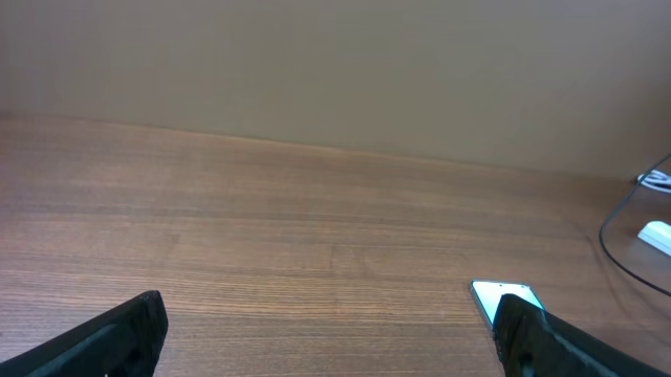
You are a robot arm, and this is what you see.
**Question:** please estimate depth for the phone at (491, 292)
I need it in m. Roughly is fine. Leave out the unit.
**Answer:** 0.35

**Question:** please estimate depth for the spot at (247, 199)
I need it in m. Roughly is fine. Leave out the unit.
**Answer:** 0.44

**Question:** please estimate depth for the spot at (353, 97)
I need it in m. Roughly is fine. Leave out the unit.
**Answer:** 0.59

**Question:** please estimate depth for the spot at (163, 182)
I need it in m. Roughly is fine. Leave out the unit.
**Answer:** 0.44

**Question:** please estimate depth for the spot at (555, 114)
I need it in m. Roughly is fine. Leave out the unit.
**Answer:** 0.65

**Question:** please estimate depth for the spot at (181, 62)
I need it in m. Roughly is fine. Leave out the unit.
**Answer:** 0.53

